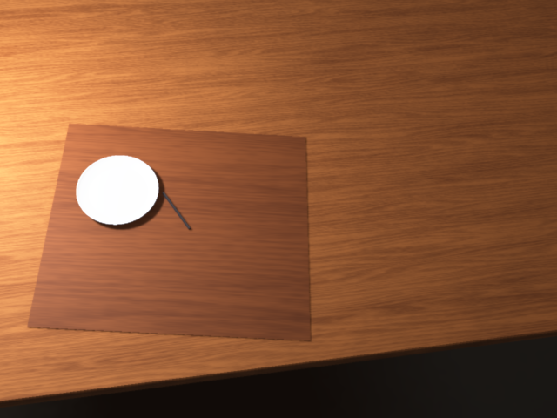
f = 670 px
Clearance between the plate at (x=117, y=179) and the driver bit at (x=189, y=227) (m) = 0.01
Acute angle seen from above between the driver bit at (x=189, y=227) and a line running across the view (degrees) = 54
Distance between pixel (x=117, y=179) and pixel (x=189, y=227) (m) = 0.16
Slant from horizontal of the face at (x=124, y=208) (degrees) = 0
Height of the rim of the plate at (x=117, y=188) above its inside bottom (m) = 0.01
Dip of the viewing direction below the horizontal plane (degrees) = 59
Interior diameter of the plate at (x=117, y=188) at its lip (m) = 0.13
